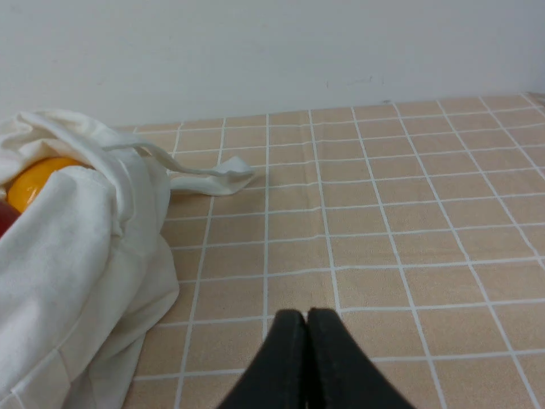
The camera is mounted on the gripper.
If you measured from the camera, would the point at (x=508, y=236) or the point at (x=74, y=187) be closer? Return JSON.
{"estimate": "point at (x=74, y=187)"}
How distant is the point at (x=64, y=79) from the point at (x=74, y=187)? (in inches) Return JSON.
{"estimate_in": 13.3}
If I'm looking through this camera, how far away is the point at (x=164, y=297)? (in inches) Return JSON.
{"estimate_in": 12.7}
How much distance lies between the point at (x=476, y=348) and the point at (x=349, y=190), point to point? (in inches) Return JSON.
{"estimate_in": 13.6}
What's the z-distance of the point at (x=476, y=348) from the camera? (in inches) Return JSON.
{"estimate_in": 4.0}
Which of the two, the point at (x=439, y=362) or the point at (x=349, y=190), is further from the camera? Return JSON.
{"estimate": "point at (x=349, y=190)"}
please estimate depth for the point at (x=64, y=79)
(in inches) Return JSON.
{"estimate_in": 21.6}
